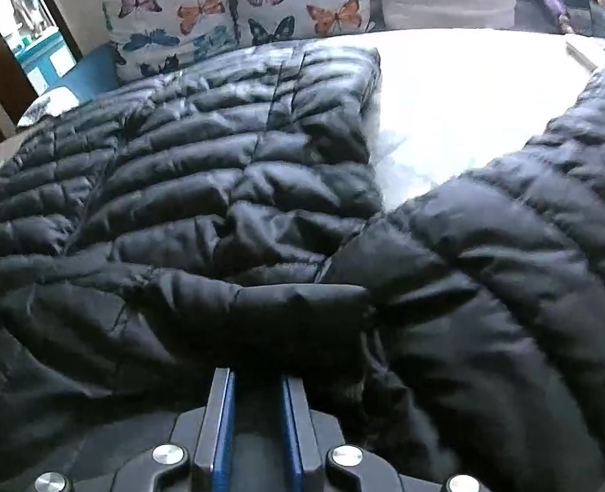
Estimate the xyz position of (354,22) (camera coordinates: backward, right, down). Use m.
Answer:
(-1.521, 0.260, -1.002)

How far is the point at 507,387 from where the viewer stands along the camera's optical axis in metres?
0.094

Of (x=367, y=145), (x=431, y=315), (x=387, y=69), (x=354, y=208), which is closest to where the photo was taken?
(x=431, y=315)

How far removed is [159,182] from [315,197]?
0.429 feet

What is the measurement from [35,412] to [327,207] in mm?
187

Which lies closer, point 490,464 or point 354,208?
point 490,464

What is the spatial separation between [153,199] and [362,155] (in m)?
0.146

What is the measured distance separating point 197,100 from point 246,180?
0.175m

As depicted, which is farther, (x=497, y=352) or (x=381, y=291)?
(x=381, y=291)

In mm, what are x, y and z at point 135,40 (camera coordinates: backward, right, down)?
(-1693, -835, -1109)

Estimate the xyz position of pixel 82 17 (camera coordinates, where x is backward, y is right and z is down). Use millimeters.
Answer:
(-1969, -1414, -1598)

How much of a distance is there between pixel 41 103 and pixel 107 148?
1505 millimetres

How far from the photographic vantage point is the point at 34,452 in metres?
0.126

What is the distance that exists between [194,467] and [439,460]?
0.232 feet

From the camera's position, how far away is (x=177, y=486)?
6.5 centimetres

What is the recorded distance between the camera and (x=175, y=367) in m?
0.144

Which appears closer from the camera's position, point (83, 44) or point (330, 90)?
point (330, 90)

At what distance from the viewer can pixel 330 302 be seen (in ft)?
0.405

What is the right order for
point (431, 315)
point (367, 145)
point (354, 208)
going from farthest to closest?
1. point (367, 145)
2. point (354, 208)
3. point (431, 315)

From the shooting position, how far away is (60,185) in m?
0.320

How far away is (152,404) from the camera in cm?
14.2

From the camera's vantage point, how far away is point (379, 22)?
4.952 feet

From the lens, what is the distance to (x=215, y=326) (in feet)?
0.455
